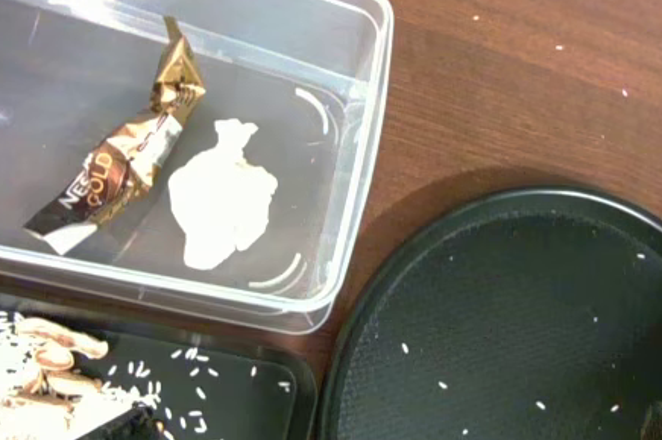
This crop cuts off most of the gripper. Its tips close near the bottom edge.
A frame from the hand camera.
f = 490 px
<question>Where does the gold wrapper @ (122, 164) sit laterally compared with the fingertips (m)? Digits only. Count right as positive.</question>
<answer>-0.169</answer>
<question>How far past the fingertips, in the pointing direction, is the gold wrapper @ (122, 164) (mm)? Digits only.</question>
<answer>216</answer>
